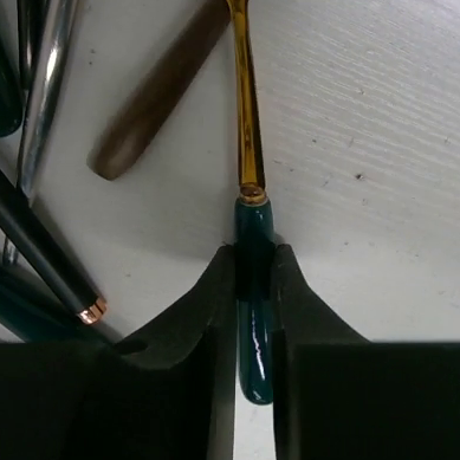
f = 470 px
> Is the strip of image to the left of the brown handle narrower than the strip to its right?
yes
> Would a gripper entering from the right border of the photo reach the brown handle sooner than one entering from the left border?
no
